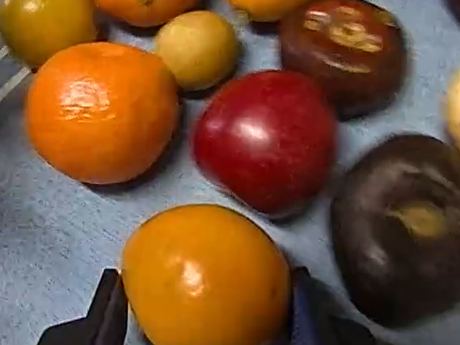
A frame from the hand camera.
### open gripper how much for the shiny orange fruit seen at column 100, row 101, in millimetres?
about 46 millimetres

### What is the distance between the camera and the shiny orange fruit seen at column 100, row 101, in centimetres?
about 13.3 centimetres

